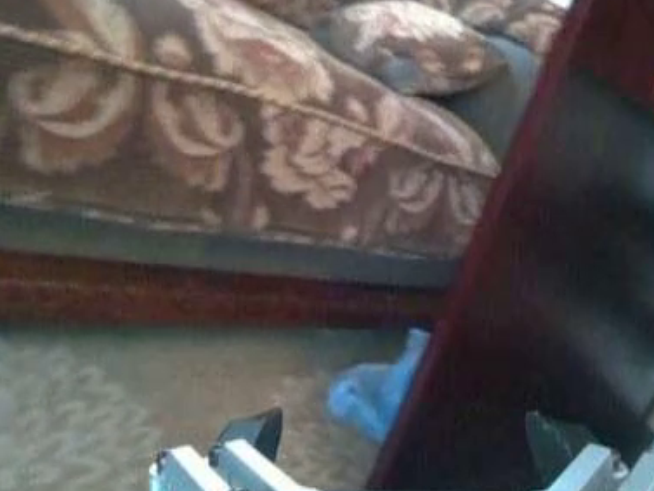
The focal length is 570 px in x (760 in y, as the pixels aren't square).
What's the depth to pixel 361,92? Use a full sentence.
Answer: The distance from the camera to pixel 361,92 is 1014 mm.
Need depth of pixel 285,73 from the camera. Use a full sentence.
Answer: Measured from the camera, pixel 285,73 is 896 mm away.
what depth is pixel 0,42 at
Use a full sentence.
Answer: From the viewpoint of this photo, pixel 0,42 is 660 mm away.
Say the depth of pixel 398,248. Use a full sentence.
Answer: From the lens, pixel 398,248 is about 1082 mm away.
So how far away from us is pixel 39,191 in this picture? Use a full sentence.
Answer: Along the camera's viewing axis, pixel 39,191 is 727 mm out.
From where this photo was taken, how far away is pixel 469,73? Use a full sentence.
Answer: Looking through the camera, pixel 469,73 is about 1286 mm away.
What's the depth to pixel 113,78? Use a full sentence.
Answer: In this image, the depth of pixel 113,78 is roughly 732 mm.
